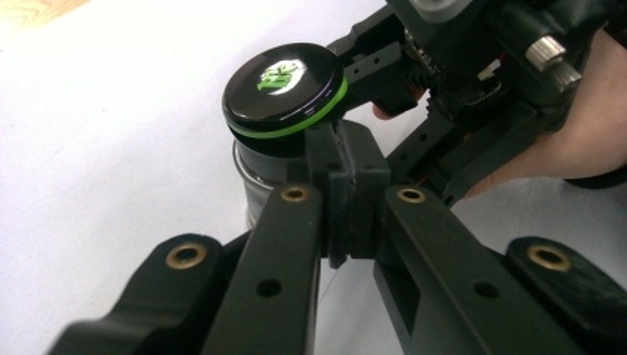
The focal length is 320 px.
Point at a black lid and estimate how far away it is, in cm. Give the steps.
Pixel: (284, 90)
Edges: (223, 110), (342, 71)
Size in the image = √((342 − 223)² + (110 − 71)²) = 125 px
True size ≈ 4.1 cm
Depth = focal length × true size ÷ size in the image = 320 × 4.1 ÷ 125 = 10.5 cm
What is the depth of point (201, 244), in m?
0.07
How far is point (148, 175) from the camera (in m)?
0.20
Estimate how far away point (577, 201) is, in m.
0.23
